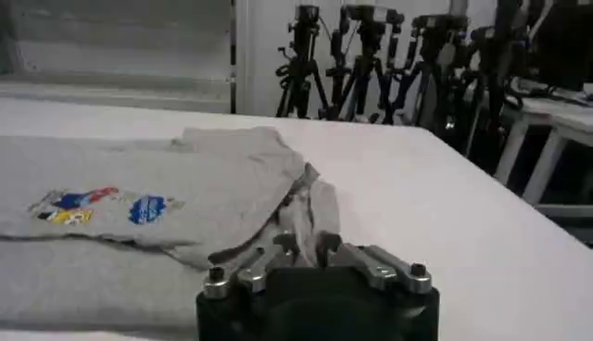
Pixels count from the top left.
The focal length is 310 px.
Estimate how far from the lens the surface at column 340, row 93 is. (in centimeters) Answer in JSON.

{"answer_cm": 121.3}

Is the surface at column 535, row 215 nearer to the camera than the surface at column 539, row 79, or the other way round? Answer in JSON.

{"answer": "surface at column 535, row 215"}

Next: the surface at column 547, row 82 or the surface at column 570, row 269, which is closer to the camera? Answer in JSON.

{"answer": "surface at column 570, row 269"}

